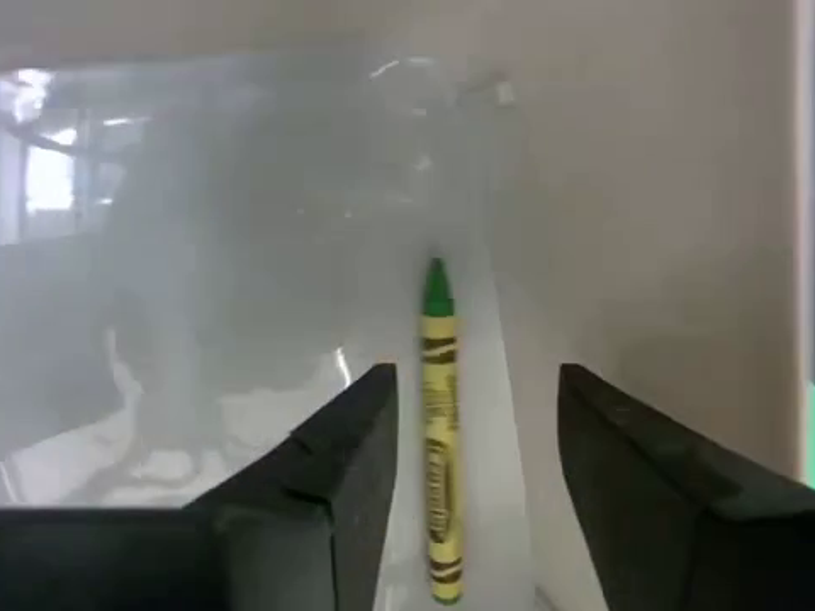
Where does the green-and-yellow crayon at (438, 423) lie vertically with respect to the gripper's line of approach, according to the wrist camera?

down 19 millimetres

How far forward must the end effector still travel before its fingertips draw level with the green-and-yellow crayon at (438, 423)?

19 millimetres

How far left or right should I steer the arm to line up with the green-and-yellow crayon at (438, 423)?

left 10 millimetres

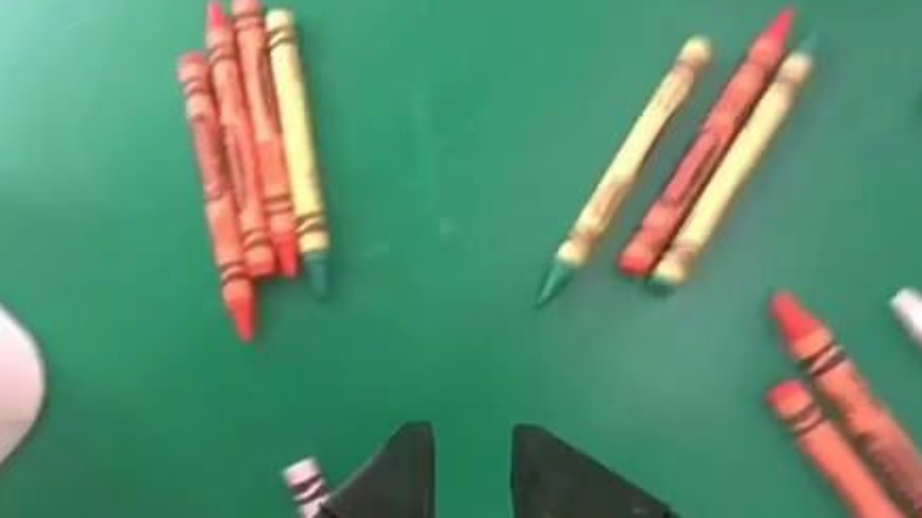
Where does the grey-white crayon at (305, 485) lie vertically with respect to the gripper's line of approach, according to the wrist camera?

down 57 millimetres

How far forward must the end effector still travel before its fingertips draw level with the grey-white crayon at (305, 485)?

81 millimetres

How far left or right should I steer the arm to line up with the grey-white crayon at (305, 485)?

left 42 millimetres

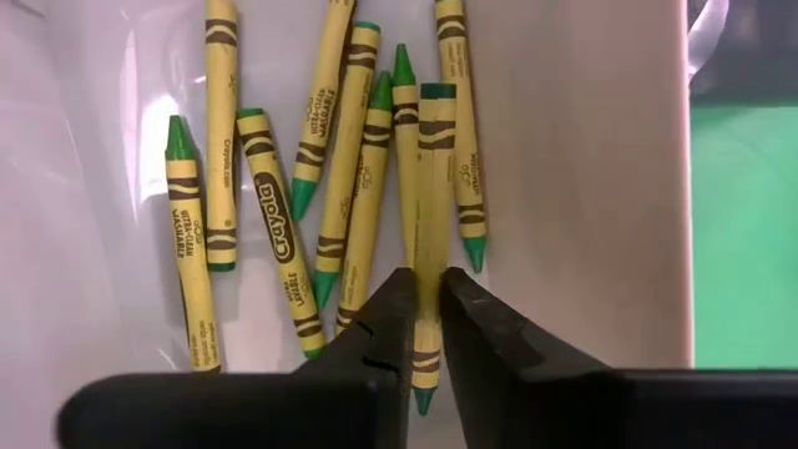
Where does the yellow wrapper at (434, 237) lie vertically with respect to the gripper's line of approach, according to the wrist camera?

up 17 millimetres

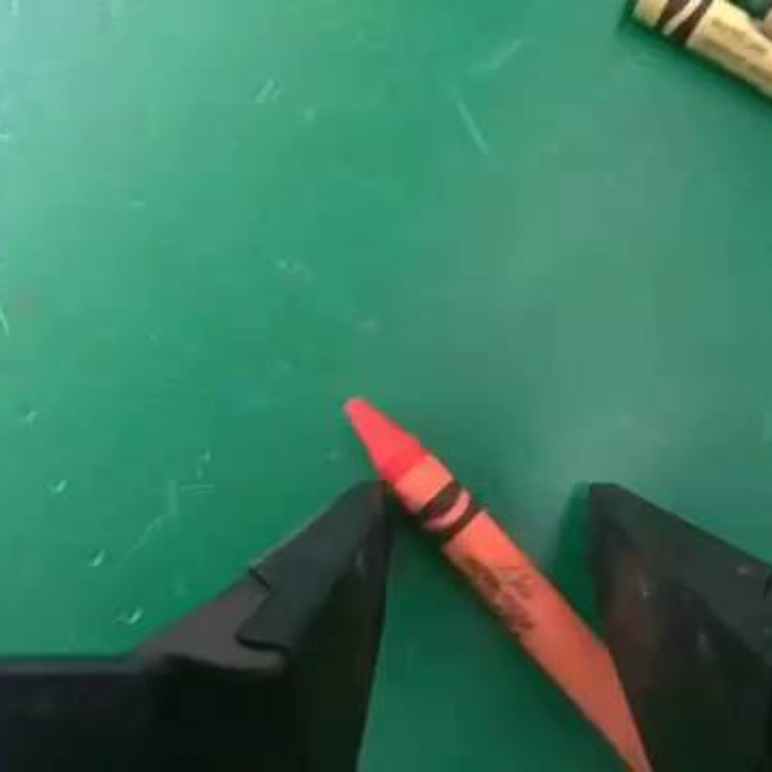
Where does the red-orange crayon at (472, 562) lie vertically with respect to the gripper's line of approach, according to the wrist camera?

down 5 millimetres

